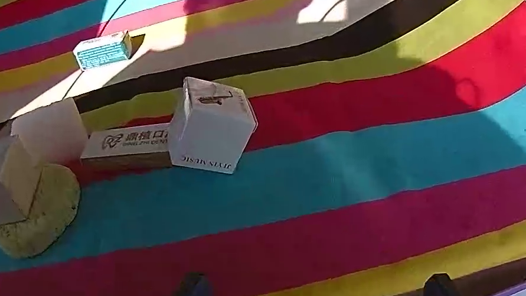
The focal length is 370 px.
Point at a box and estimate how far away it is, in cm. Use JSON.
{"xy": [215, 121], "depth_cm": 18.9}
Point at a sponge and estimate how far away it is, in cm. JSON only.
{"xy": [54, 207], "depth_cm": 18.4}
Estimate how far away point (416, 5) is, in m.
0.31
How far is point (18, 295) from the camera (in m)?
0.15
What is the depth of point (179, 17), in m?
0.40
